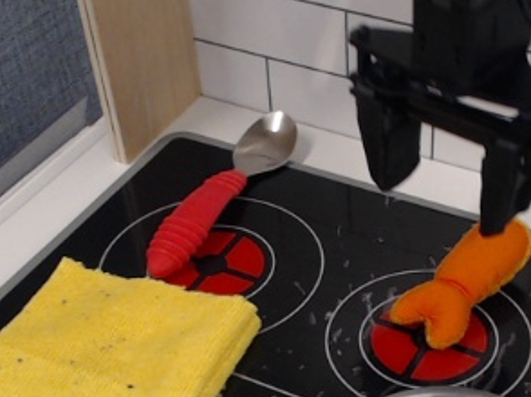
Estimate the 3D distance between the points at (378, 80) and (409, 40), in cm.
2.0
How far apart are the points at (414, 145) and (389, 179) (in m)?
0.020
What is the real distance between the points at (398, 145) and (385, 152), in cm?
0.9
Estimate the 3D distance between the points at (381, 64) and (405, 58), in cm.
2.0
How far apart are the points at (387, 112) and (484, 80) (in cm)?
4.9
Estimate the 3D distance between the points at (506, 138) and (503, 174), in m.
0.014
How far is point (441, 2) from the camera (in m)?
0.406
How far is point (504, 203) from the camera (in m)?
0.442
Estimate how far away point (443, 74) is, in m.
0.426
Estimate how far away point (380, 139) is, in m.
0.467
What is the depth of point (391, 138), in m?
0.472
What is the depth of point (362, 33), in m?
0.457
